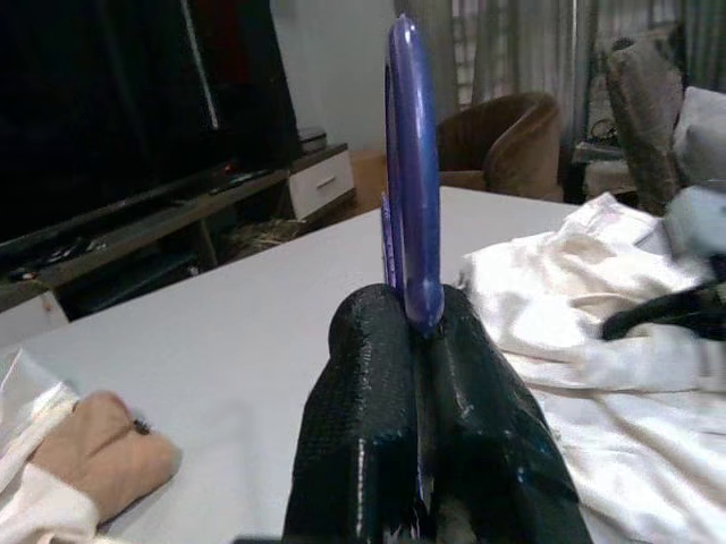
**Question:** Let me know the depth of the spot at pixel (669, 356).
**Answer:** 27.9 cm

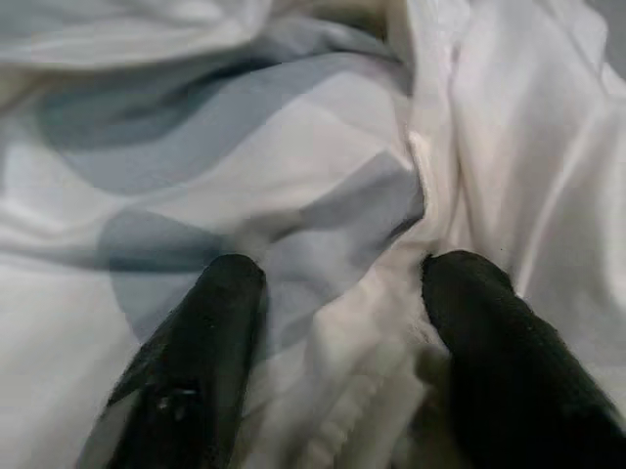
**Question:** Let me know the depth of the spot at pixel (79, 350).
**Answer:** 8.6 cm

